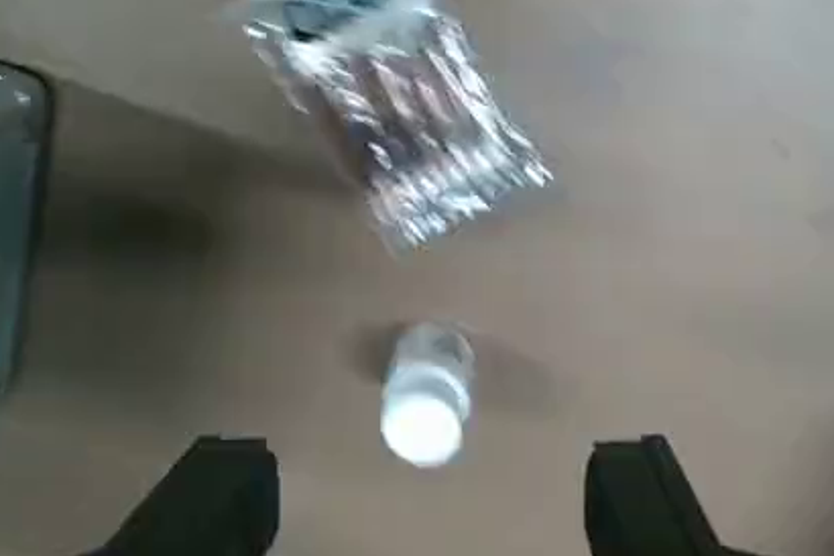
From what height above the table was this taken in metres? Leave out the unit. 0.314
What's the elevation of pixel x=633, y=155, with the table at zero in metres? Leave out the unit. 0.000
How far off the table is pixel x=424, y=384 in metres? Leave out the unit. 0.051
